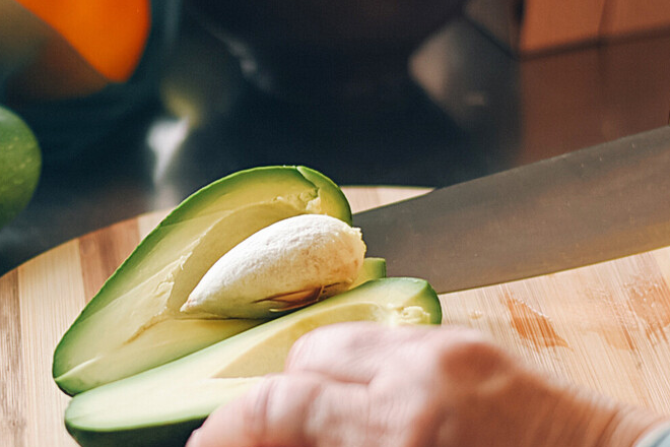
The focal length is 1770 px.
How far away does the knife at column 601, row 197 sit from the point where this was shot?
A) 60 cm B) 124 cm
A
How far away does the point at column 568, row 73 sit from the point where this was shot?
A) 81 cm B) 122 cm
A
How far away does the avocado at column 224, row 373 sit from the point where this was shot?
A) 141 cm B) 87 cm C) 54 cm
C
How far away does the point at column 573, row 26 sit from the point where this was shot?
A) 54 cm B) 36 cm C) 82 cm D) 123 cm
C
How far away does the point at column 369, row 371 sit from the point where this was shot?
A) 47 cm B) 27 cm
A
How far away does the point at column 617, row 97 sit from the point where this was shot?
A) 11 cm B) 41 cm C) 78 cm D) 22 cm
C
